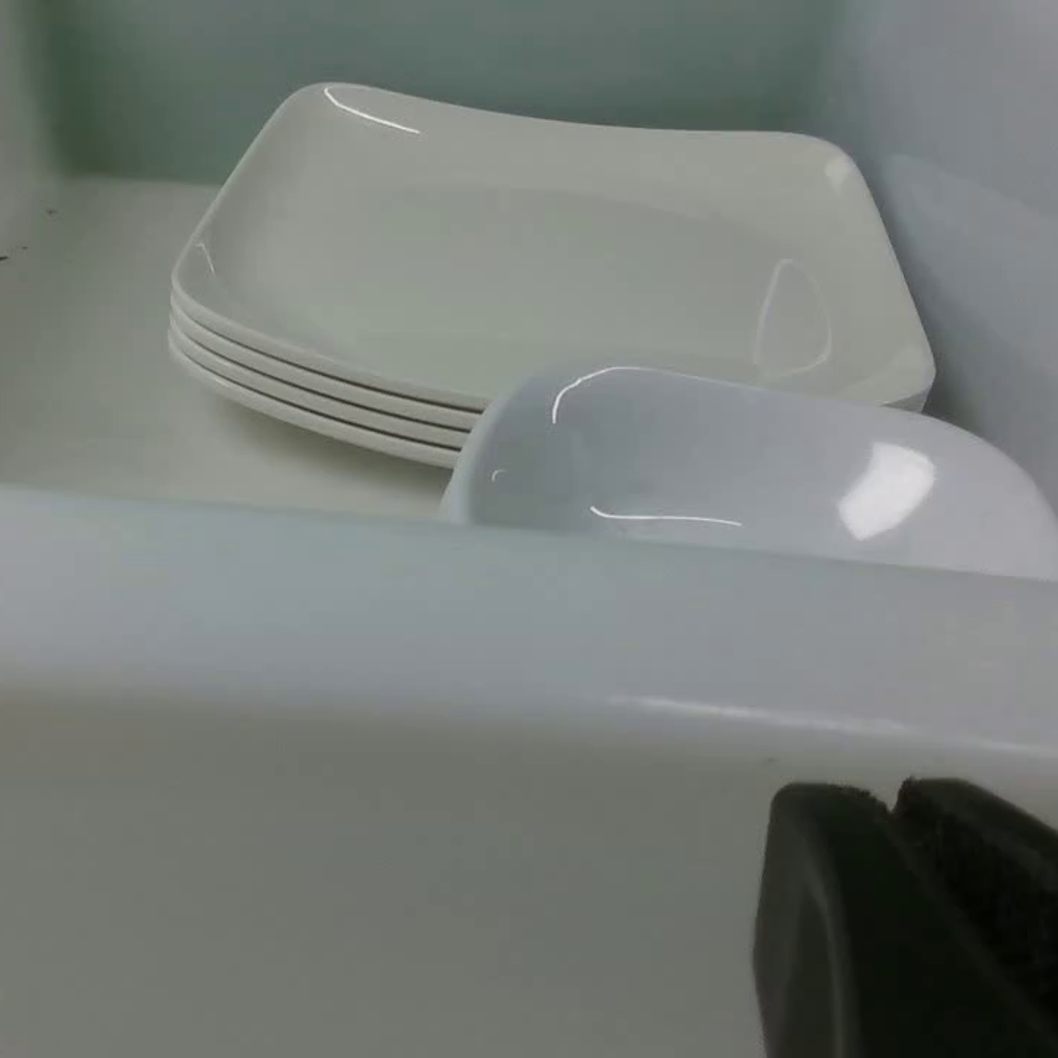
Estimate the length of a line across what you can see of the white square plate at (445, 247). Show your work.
True size ≈ 23.0 cm
Edge pixels: (200, 223), (911, 302)
Apparent size = √((911 − 200)² + (302 − 223)²) = 715 px
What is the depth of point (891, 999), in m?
0.086
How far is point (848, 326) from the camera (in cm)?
42.2
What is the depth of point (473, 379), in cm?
42.1
